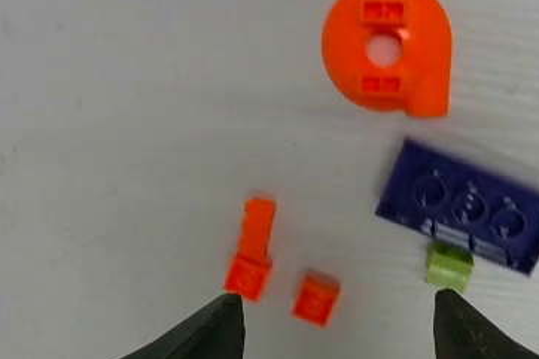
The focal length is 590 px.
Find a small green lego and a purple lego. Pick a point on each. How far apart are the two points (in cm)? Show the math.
Small green lego: at (450, 264), depth ~ 22.3 cm
Purple lego: at (442, 197), depth ~ 21.6 cm
Offset in the image plane ~ 2.5 cm
Depth offset = 22.3 - 21.6 = 0.7 cm
Total distance = sqrt(offset in the image plane**2 + depth offset**2) = sqrt(2.5**2 + 0.7**2) = 2.6 cm
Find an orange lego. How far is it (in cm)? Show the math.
Location: (387, 30)
Edge pixels: (322, 42), (449, 49)
Span in pixels = sqrt((449 - 322)**2 + (49 - 42)**2) = 127 px
True span ~ 4.6 cm
Depth = focal length * true span / span in pixels = 590 * 4.6 / 127 = 21.4 cm
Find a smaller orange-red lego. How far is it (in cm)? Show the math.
Location: (317, 297)
Edge pixels: (309, 321), (325, 276)
Span in pixels = sqrt((325 - 309)**2 + (321 - 276)**2) = 48 px
True span ~ 2.0 cm
Depth = focal length * true span / span in pixels = 590 * 2.0 / 48 = 24.6 cm
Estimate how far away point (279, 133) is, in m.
0.227
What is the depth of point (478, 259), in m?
0.235
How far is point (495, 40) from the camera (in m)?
0.207
